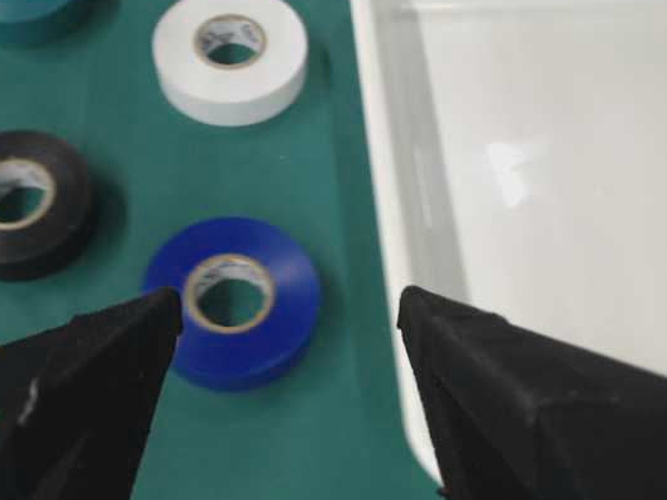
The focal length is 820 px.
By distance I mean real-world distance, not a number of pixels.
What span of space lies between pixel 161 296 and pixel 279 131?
27.2cm

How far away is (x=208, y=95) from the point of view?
391 mm

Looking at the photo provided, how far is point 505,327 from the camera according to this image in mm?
123

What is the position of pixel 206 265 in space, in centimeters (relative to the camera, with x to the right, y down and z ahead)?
(-5.4, 0.6, 34.9)

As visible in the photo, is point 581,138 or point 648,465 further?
point 581,138

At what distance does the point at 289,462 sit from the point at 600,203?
190 millimetres

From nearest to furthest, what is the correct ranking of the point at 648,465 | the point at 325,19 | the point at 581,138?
1. the point at 648,465
2. the point at 581,138
3. the point at 325,19

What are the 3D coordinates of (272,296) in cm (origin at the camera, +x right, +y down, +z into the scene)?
(-2.5, 2.0, 34.2)

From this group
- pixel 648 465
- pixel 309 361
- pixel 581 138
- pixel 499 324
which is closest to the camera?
pixel 648 465

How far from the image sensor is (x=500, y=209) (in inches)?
15.22

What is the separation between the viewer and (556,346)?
0.113m

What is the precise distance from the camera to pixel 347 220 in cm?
38.2

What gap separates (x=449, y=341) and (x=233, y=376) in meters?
0.213

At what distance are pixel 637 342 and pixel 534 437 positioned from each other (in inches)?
11.29

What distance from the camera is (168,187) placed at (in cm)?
38.7

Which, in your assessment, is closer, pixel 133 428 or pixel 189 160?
pixel 133 428

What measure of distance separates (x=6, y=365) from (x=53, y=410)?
0.013 metres

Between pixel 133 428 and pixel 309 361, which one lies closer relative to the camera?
pixel 133 428

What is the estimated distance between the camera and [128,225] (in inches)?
14.83

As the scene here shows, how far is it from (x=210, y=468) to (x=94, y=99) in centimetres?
19.9

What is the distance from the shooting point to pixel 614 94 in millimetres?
423

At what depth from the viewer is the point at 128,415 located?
0.128 meters

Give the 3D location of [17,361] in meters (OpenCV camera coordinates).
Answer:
(-0.040, 0.014, 0.102)
